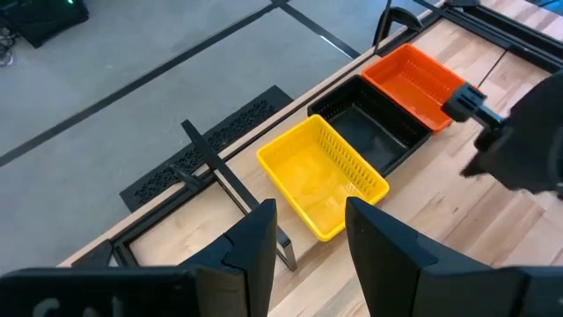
- Say the black basket at (x=380, y=129) is blown rightward. Does it drift toward the middle or the edge of the image?
- The edge.
- Suppose another picture is butted against this photo's right edge. Is the black basket at (x=380, y=129) nearer that shared border than the opposite edge?
- Yes.
